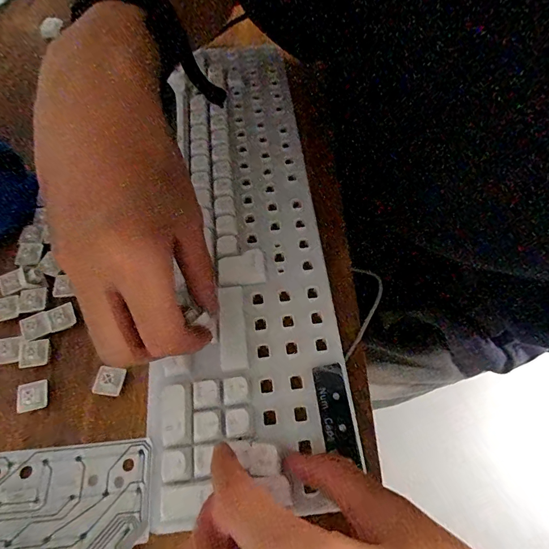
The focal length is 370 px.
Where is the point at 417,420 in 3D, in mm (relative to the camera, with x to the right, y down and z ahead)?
(180, 184, 464)

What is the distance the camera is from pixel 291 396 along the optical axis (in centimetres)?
23.1

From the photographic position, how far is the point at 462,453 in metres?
0.424

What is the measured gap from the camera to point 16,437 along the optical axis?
0.741 ft

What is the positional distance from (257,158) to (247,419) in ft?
0.704

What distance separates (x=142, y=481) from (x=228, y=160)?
0.809 feet

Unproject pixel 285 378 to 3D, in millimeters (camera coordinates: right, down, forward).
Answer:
(7, 67, 237)

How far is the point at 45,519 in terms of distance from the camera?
0.204 metres

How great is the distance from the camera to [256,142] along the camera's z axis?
332 millimetres

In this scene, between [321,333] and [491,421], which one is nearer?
[321,333]

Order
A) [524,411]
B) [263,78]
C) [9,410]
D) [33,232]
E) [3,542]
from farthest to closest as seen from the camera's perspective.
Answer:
[524,411]
[263,78]
[33,232]
[9,410]
[3,542]

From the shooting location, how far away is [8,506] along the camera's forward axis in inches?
8.11

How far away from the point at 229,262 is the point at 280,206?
67 millimetres

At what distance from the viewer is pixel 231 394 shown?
9.06 inches

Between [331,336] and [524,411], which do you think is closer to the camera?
[331,336]

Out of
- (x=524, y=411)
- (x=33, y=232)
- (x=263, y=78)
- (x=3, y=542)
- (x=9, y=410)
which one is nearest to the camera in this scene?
(x=3, y=542)

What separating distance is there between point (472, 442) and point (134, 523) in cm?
38.4

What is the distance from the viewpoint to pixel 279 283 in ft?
0.878

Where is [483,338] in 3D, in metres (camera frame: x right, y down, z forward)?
(0.223, 0.069, 0.394)

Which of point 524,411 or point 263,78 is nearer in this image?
point 263,78

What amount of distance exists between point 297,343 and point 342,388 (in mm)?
41

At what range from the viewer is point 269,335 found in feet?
0.817

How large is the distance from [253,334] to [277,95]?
245 millimetres
